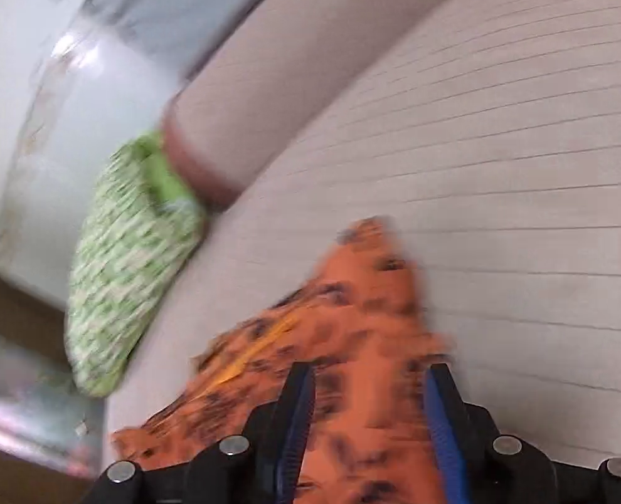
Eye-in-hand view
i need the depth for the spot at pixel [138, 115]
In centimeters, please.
approx. 91.2cm

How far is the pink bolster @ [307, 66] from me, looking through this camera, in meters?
approx. 0.605m

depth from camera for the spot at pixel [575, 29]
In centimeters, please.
approx. 27.0cm

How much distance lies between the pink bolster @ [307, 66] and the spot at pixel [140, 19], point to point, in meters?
approx. 0.412m

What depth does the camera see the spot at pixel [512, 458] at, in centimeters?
approx. 6.3cm

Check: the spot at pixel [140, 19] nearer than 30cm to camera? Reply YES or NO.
NO

